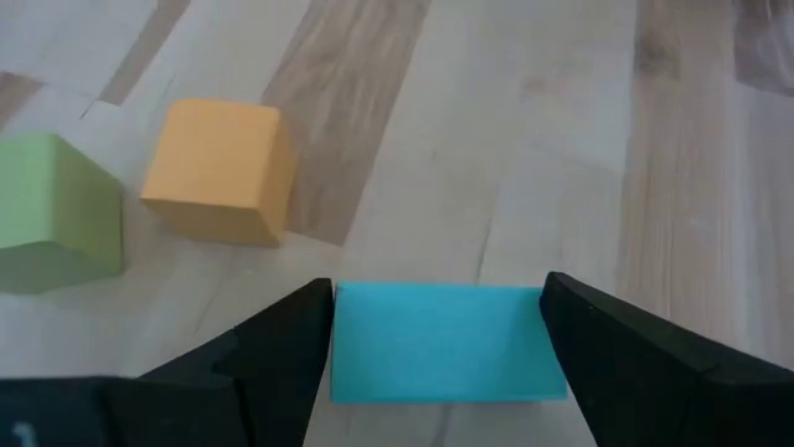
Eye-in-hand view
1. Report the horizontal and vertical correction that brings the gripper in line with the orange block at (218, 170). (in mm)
left 54; up 35
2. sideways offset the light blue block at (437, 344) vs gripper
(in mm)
left 2
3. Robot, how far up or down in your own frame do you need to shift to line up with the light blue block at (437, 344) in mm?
down 6
